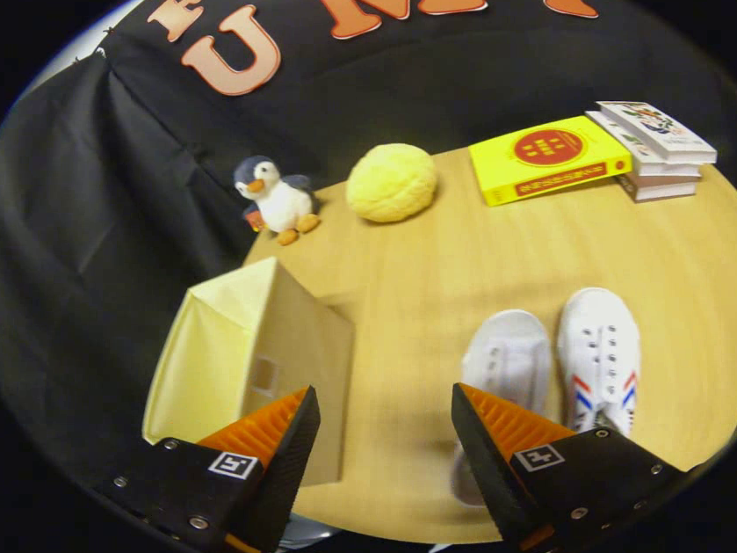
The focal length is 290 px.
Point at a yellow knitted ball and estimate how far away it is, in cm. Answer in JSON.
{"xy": [391, 184], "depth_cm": 42.5}
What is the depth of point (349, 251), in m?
0.505
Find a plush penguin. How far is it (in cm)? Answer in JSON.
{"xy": [282, 197], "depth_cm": 55.1}
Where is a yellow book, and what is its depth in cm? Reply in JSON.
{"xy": [555, 155], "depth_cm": 35.6}
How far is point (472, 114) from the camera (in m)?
0.534
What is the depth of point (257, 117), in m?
0.642
